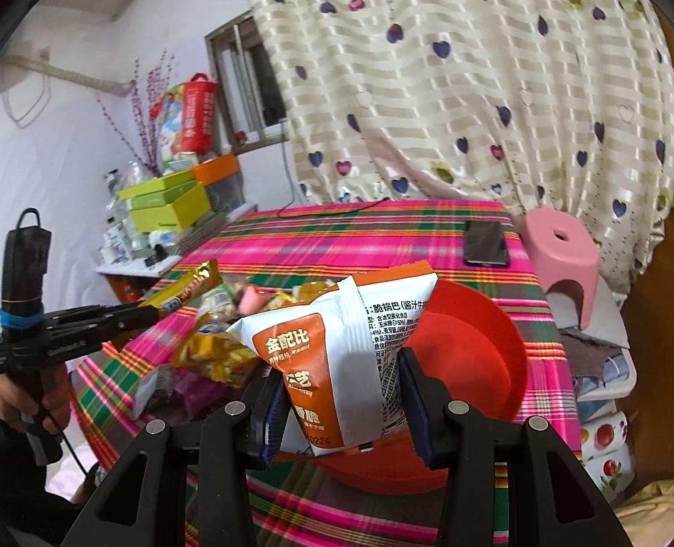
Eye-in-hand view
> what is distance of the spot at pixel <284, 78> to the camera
62.3 cm
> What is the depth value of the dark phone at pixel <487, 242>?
41.5 cm
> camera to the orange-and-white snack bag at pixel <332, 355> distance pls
8.8 cm
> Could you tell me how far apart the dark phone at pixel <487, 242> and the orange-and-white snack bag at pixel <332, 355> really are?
42.1 cm
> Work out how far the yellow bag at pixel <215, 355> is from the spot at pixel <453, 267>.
33.9 cm
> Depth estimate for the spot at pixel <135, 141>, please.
90.9 cm
